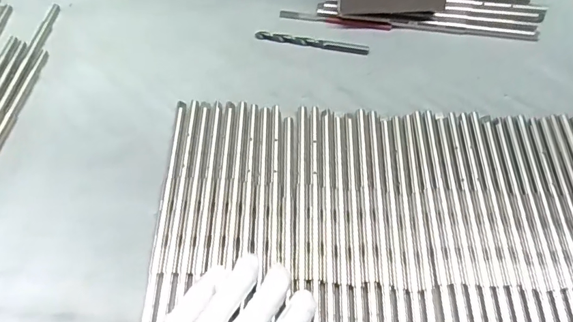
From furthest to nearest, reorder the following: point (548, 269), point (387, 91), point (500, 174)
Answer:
1. point (387, 91)
2. point (500, 174)
3. point (548, 269)

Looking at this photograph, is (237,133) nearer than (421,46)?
Yes

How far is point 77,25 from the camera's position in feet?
1.34

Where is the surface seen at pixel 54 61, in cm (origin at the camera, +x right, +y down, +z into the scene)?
(-20.5, -8.8, 38.9)

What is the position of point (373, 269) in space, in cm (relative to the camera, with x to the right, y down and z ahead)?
(6.2, 7.8, 31.5)

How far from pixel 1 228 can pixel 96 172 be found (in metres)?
0.08

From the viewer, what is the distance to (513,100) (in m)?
0.39

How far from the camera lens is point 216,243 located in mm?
319

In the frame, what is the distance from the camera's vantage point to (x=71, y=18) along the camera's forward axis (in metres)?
0.41

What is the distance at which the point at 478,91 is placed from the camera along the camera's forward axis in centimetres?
39.5

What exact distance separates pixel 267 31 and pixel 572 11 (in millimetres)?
304

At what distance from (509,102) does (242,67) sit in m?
0.24

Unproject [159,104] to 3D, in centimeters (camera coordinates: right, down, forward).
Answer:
(-10.8, -4.8, 37.4)

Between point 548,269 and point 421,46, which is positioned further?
point 421,46

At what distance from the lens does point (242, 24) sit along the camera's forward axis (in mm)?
417

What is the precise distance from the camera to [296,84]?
1.285 ft

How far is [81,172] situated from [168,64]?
0.12 meters

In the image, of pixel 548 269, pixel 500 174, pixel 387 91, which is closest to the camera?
pixel 548 269

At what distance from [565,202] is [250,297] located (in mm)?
251

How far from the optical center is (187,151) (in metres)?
0.35

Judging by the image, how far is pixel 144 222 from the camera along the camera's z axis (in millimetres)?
326

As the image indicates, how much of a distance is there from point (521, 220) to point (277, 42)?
255 mm

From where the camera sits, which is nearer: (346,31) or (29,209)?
(29,209)
